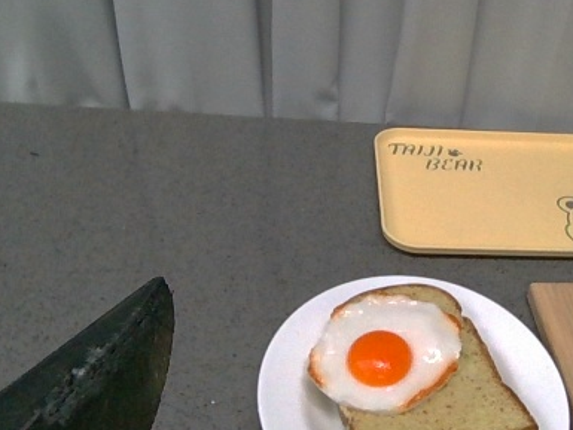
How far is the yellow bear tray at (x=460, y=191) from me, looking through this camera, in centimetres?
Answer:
About 63.9cm from the camera.
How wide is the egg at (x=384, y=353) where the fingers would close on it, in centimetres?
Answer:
About 8.8cm.
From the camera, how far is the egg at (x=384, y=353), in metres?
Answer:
0.367m, roughly.
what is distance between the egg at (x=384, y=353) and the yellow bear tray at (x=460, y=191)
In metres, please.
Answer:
I'd say 0.304m.
